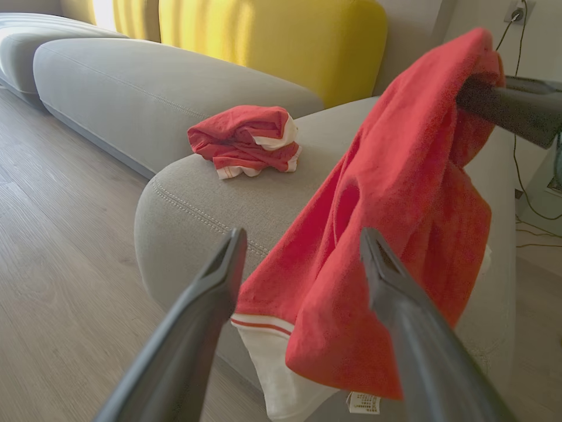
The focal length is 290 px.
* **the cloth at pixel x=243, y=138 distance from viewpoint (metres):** 0.420
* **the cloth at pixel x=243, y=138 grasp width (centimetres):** 10.0
